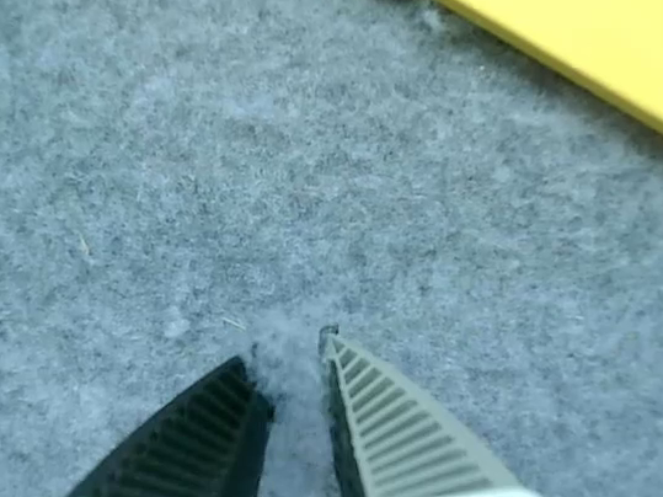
<question>How do the surface at (518, 99) and the surface at (30, 337) compare, which is closer to the camera?
(A) the surface at (30, 337) (B) the surface at (518, 99)</question>
<answer>B</answer>
<question>From the camera, how far is the surface at (545, 290)?
(A) 12.7 centimeters (B) 45.6 centimeters (C) 86.4 centimeters (D) 24.1 centimeters</question>
<answer>A</answer>
<question>Please give distance of the surface at (545, 290) from the surface at (283, 496).
(A) 13.4 centimeters (B) 21.5 centimeters (C) 8.3 centimeters</question>
<answer>C</answer>
<question>How far away from the viewer does the surface at (32, 428) sit?
(A) 8.1 centimeters (B) 14.6 centimeters</question>
<answer>B</answer>
<question>How much distance separates the camera from the surface at (160, 132)?
(A) 12.8 centimeters (B) 6.0 centimeters</question>
<answer>A</answer>
<question>In three-dimensional space, how far apart are the surface at (30, 337) and the surface at (404, 245)?
(A) 9.8 centimeters (B) 16.9 centimeters</question>
<answer>A</answer>
<question>Say the depth of the surface at (404, 245).
(A) 12.8 centimeters (B) 23.1 centimeters</question>
<answer>A</answer>
